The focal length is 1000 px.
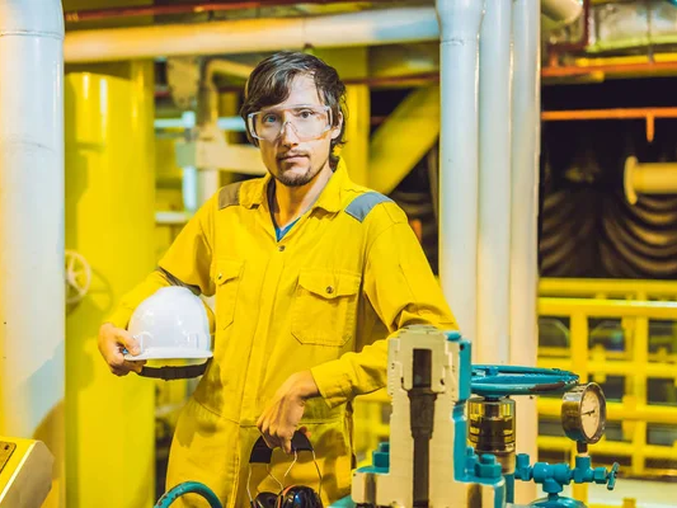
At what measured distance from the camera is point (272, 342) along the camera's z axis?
2.33 m

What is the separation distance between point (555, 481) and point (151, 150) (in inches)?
107

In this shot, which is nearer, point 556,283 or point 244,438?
point 244,438

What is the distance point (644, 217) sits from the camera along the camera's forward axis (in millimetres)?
9570

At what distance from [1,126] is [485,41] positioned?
1.67 metres

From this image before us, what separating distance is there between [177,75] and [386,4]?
120 centimetres

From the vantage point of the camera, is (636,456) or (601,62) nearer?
(636,456)

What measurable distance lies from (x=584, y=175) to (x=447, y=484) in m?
8.29

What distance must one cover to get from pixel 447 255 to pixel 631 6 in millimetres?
3186

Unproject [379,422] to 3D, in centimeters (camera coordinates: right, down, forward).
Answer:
(22, 93, 551)

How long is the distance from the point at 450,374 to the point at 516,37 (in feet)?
7.95

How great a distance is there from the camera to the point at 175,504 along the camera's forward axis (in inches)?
95.2

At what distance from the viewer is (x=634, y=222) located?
31.7 feet

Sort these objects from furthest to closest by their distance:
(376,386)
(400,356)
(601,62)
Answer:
(601,62), (376,386), (400,356)

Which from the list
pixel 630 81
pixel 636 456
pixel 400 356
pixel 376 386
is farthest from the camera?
pixel 630 81

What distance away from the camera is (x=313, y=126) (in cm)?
232

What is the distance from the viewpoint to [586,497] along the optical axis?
3932 millimetres

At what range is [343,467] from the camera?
2357 mm

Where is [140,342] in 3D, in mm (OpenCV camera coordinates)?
(-474, 211, 2393)

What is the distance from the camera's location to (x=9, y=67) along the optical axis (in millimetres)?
3114

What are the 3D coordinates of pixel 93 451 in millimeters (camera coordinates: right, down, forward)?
(-1009, 813, 4122)

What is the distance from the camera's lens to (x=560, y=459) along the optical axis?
19.9ft

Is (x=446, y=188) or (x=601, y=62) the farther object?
(x=601, y=62)
